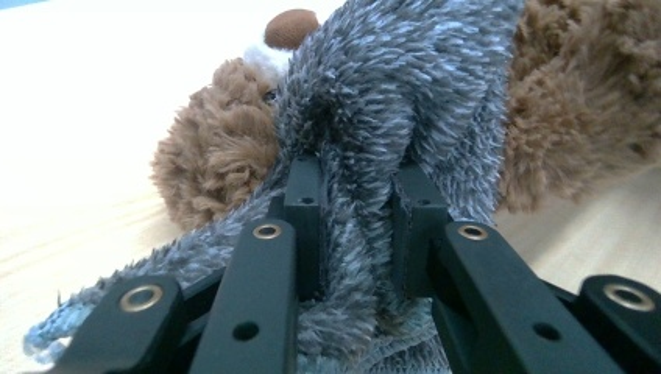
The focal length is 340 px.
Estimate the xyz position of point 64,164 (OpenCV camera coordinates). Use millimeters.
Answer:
(-170, -15, 214)

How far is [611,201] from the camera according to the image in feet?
0.744

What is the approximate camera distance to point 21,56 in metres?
0.273

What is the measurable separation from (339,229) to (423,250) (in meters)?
0.023

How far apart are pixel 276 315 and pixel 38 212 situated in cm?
21.2

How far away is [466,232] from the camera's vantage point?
3.01 inches

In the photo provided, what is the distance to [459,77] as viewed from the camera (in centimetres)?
9.5

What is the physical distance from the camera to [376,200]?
0.095m

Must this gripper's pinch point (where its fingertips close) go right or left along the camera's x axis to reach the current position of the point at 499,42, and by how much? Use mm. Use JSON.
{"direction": "right", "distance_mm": 45}

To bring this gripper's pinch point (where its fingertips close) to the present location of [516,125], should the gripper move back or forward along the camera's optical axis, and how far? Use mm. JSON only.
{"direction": "forward", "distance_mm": 62}

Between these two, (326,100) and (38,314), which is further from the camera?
(38,314)

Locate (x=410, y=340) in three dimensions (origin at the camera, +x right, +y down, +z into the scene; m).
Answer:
(0.024, 0.046, 0.101)

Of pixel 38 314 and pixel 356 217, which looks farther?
pixel 38 314

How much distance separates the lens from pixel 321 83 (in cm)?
9.8

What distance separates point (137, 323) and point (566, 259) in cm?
22.7

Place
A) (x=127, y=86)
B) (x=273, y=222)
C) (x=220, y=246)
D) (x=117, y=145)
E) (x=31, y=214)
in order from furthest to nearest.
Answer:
(x=127, y=86) → (x=117, y=145) → (x=31, y=214) → (x=220, y=246) → (x=273, y=222)

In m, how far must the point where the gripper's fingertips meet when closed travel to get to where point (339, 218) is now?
0.019

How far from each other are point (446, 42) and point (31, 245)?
0.225 metres

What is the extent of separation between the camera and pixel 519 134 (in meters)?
0.170

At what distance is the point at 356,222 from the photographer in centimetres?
9.5

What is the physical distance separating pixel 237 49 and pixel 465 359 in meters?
0.302

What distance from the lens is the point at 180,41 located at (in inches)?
11.83

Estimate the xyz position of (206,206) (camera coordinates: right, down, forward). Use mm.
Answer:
(-60, 9, 164)

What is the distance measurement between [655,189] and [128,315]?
1.039 feet

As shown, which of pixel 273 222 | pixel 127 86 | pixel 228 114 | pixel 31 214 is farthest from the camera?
pixel 127 86

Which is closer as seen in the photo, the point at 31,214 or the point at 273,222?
the point at 273,222

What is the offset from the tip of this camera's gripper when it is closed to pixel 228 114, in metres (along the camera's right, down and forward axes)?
(-0.049, -0.027, 0.040)
